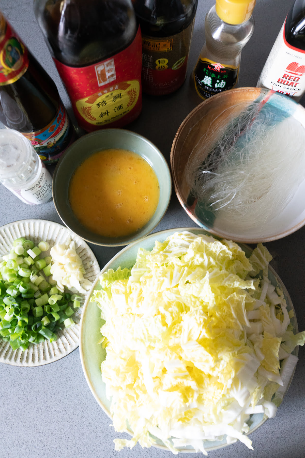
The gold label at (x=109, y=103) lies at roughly forty-one centimetres from the camera.
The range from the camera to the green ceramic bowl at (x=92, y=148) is forty-six centimetres.
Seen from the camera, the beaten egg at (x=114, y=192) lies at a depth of forty-five centimetres.
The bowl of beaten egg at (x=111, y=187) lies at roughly forty-five centimetres from the camera.
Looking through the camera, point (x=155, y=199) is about forty-five centimetres away.
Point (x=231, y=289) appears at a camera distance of thirty-seven centimetres.
